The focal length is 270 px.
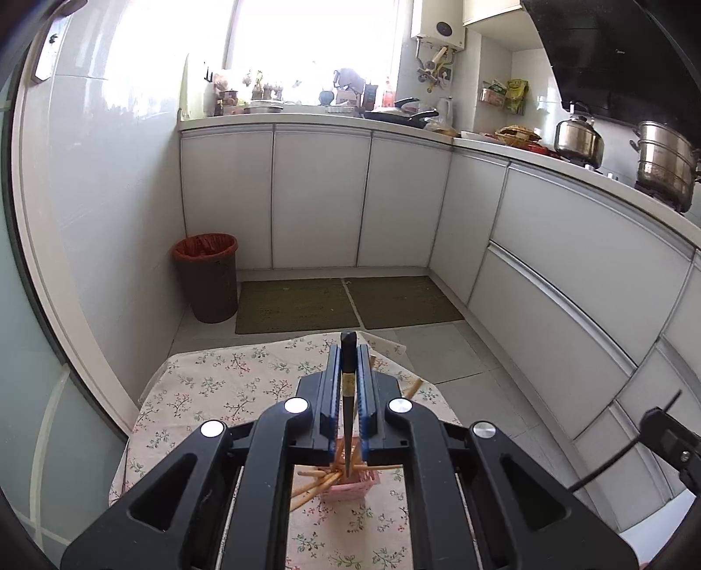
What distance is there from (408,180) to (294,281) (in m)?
0.728

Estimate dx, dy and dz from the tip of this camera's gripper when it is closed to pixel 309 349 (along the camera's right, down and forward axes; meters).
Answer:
(-0.088, 0.097, 0.430)

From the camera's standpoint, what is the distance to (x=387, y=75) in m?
1.347

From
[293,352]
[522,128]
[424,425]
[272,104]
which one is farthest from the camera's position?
[272,104]

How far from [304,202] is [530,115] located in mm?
1409

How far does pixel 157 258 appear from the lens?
2.446ft

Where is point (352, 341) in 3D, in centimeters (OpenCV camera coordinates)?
(0.1, 2.4, 11.9)

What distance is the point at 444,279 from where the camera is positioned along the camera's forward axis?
1285mm

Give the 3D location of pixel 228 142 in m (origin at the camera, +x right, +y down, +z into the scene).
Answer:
(-0.483, -0.573, 0.881)

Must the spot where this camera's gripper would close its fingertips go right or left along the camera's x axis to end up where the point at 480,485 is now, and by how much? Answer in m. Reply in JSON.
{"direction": "right", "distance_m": 0.033}

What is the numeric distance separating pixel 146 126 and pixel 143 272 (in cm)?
45.8

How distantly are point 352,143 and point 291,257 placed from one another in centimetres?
58.2

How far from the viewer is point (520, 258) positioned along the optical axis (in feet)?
2.604

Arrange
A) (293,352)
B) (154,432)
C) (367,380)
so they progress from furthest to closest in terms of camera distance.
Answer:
(293,352) > (154,432) > (367,380)

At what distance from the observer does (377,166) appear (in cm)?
108.0

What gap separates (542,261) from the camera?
69.8 cm

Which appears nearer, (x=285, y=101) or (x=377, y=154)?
(x=377, y=154)

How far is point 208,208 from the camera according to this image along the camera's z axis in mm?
1002

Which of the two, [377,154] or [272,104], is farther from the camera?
[272,104]

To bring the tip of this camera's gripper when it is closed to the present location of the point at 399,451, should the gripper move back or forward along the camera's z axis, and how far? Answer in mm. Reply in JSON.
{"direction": "back", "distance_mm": 66}

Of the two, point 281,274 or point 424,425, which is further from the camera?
point 281,274

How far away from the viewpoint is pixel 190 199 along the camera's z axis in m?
0.958

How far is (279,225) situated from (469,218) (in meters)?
0.825

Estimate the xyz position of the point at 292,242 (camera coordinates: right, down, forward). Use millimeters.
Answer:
(-263, -201, 1189)

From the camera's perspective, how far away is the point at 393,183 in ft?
3.727

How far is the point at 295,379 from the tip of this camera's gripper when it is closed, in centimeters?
40.9

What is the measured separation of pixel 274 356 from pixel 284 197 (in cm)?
75.1
